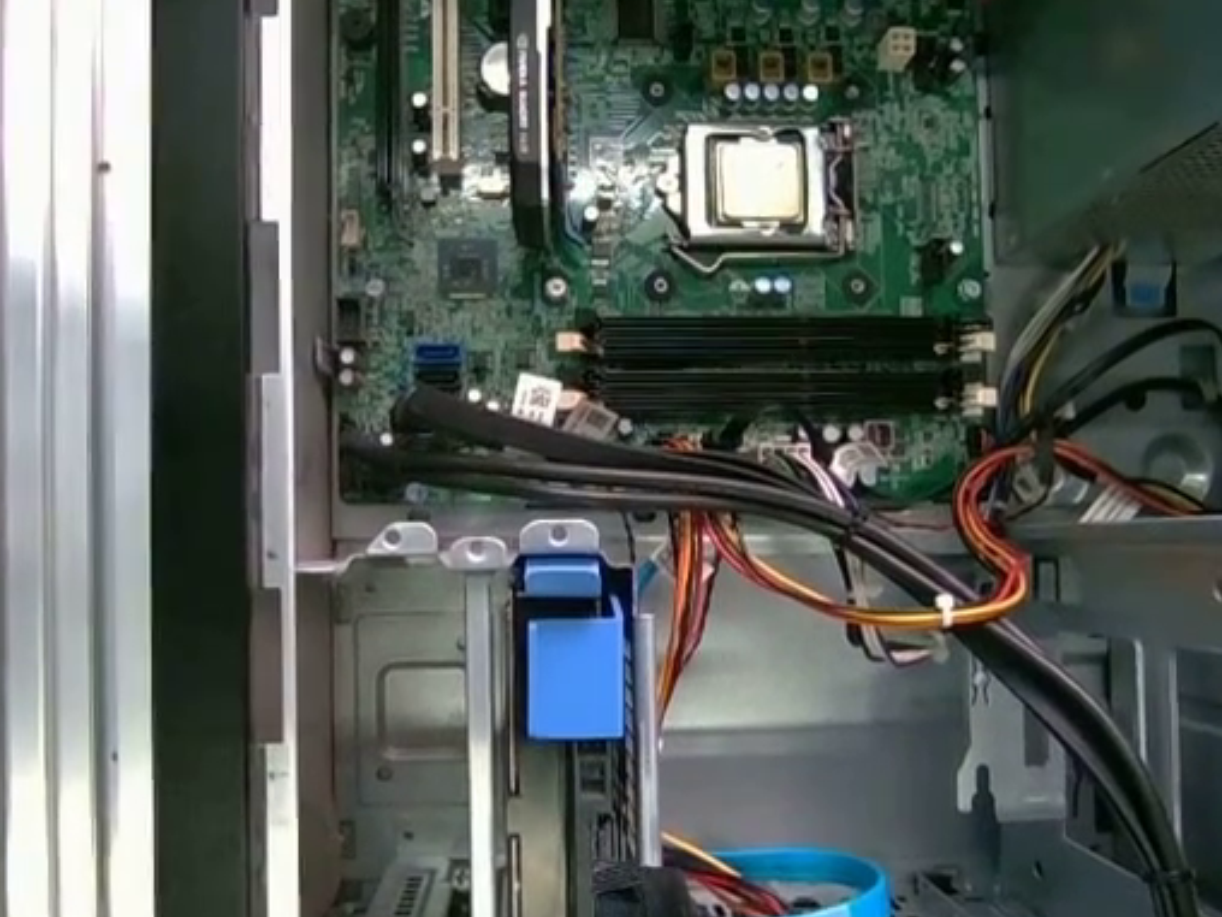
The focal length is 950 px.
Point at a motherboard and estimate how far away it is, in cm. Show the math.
Pixel: (660, 196)
Edge pixels: (333, 216), (980, 216)
Size in pixels = 980 - 333 = 647 px
Real size ≈ 24.4 cm
Depth = focal length · real size / size in pixels = 950 · 24.4 / 647 = 35.8 cm
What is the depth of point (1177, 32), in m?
0.264
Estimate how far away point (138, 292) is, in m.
0.363
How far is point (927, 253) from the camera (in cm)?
35.5
